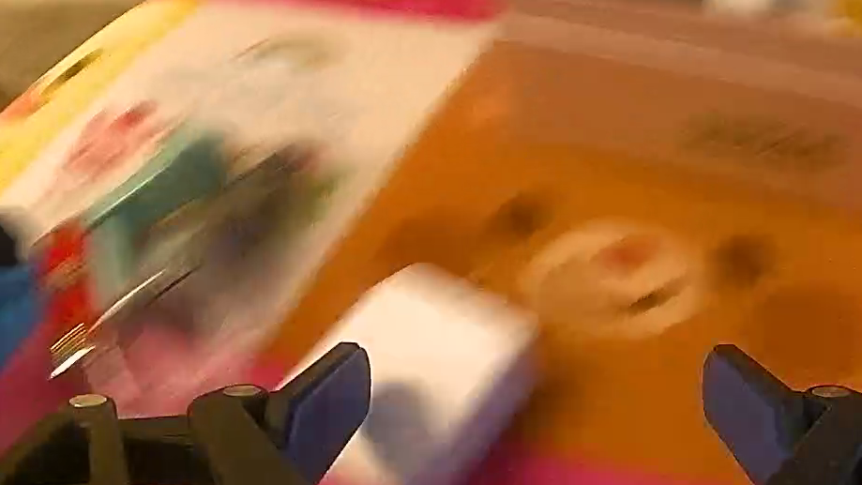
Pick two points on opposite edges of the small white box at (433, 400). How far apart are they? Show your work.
Actual size ~ 5.1 cm
Endpoints: (336, 324), (490, 445)
Size in pixels = sqrt((490 - 336)**2 + (445 - 324)**2) = 196 px
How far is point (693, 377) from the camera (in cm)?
18.5
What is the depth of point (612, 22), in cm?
21.3
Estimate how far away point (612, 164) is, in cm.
25.2
